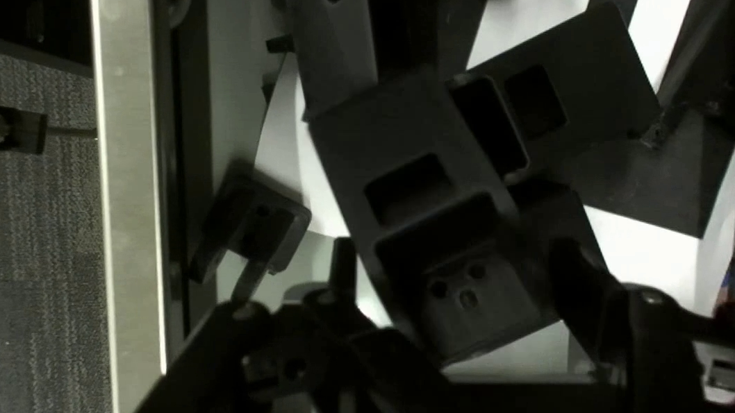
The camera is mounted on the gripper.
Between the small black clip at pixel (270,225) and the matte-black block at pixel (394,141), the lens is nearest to the matte-black block.
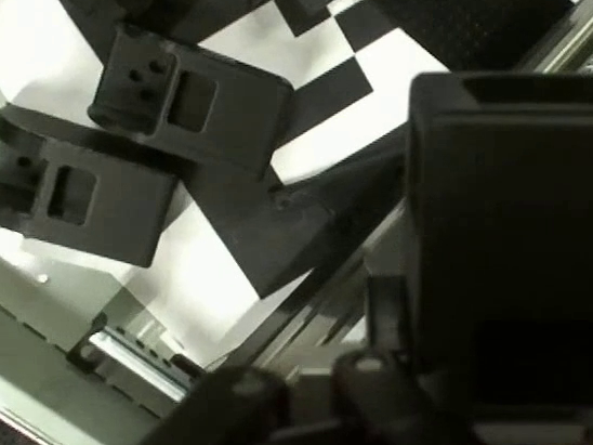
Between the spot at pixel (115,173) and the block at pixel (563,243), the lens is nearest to the block at pixel (563,243).
